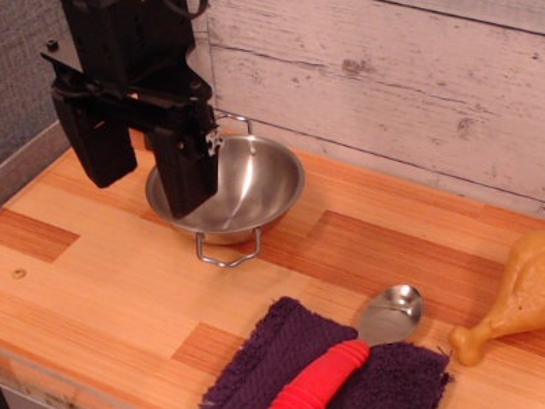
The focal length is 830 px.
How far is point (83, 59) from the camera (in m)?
0.36
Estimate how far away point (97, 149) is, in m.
0.41
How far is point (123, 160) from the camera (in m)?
0.42
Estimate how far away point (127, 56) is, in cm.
35.0
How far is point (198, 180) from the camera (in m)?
0.39
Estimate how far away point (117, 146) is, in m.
0.42
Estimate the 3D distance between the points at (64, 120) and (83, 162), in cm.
2.4
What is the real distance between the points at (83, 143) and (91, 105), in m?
0.02
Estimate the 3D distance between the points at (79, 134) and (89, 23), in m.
0.07
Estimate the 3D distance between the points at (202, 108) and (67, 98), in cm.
7.9
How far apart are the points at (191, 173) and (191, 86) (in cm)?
4.7
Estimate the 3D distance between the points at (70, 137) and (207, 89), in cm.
9.3
